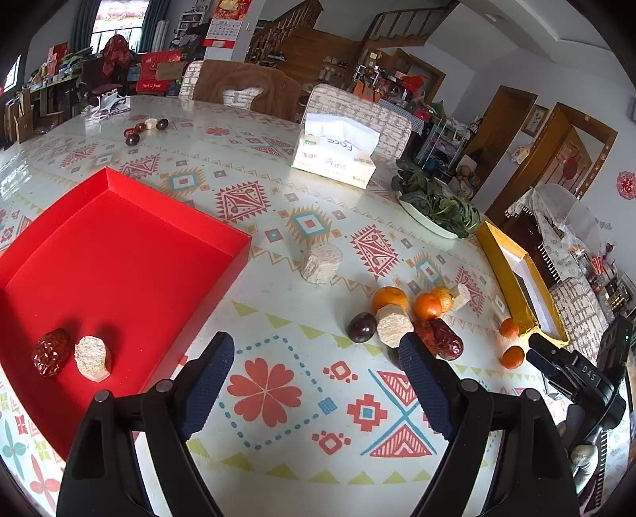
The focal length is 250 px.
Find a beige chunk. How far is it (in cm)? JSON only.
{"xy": [394, 323], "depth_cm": 20.4}
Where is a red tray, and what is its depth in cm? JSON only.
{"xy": [122, 264], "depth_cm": 17.7}
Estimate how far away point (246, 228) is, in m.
0.267
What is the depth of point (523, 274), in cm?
50.6
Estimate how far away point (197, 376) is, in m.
0.075
